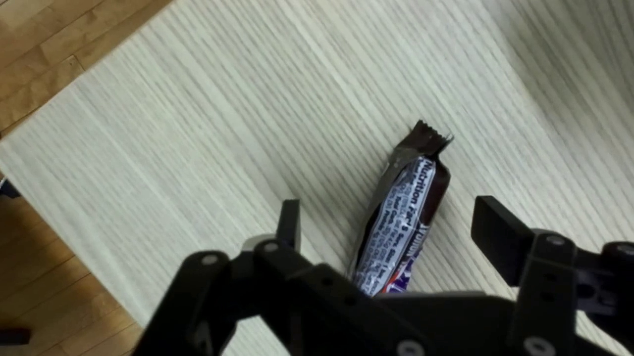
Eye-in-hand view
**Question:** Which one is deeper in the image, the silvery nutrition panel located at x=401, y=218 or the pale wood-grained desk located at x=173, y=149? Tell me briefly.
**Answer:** The pale wood-grained desk, by depth.

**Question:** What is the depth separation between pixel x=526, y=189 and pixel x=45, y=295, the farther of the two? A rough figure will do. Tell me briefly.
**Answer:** Estimated 692 millimeters.

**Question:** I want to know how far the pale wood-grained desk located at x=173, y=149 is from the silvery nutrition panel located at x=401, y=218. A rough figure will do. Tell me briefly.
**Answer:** 115 millimeters

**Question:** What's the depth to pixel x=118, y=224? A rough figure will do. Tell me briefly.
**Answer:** Around 187 millimeters.

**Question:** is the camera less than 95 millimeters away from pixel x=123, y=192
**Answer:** no

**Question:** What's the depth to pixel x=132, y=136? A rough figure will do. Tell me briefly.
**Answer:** That's 179 millimeters.

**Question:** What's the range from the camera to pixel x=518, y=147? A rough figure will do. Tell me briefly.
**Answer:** Depth: 183 millimeters.

